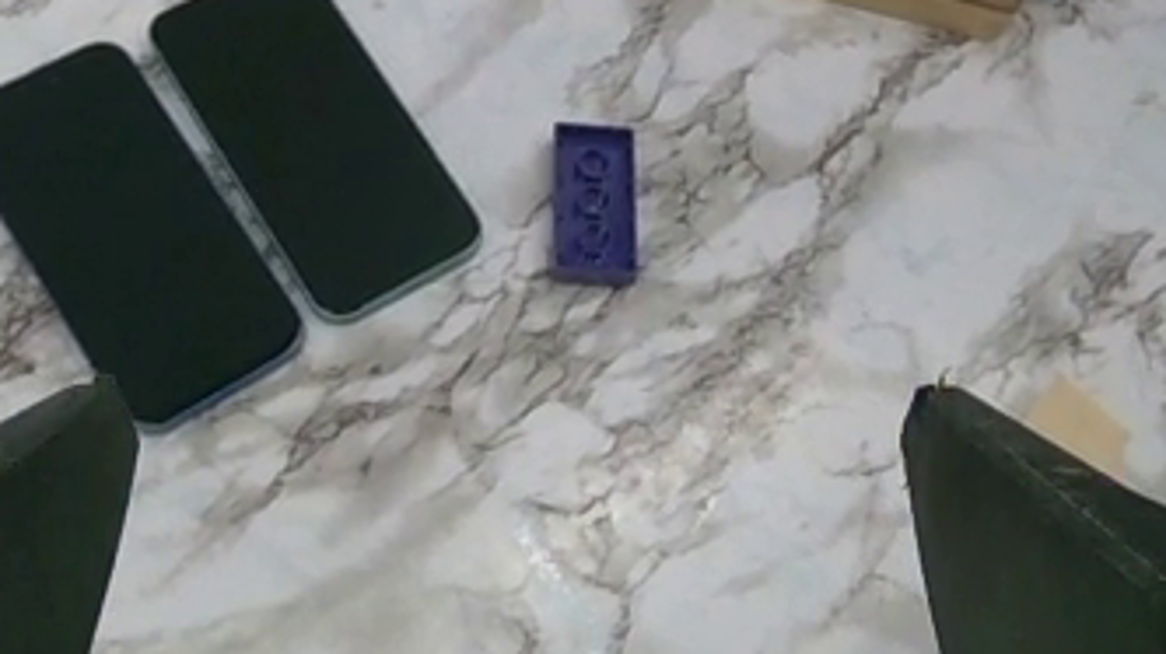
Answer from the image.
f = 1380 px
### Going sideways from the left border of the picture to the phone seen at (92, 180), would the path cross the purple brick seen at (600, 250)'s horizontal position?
no

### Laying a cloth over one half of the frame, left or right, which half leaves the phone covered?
left

